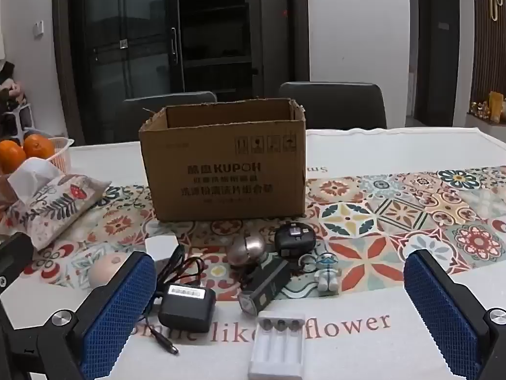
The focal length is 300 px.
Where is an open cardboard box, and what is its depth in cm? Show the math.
Location: (226, 163)
Edges: (144, 163), (305, 157)
Span in the image = √((305 − 144)² + (163 − 157)²) = 161 px
Actual span ≈ 22.2 cm
Distance from the camera = focal length × actual span / span in the image = 300 × 22.2 / 161 = 41.4 cm
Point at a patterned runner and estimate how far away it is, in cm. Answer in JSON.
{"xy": [459, 211], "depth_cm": 42.9}
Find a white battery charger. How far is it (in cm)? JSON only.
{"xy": [277, 350], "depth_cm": 23.4}
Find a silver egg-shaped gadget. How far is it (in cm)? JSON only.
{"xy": [246, 249], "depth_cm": 32.9}
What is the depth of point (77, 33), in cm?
144.8
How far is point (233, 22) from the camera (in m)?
2.303
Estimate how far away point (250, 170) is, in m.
0.404
